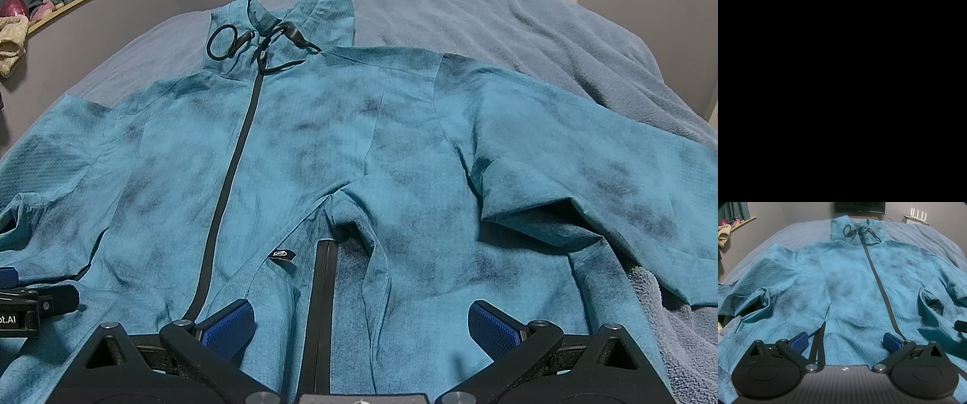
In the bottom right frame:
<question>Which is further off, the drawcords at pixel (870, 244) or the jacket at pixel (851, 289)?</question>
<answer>drawcords</answer>
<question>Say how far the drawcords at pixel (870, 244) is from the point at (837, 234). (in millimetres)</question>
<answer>167</answer>
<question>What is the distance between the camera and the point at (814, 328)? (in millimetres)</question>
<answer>220</answer>
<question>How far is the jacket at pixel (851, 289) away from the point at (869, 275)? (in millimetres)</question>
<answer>80</answer>
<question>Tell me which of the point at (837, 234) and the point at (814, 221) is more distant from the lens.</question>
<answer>point at (814, 221)</answer>
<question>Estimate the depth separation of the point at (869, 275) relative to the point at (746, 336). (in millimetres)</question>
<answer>149</answer>
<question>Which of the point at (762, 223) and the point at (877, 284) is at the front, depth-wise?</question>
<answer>point at (877, 284)</answer>
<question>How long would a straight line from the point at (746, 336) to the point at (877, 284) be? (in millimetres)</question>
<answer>375</answer>
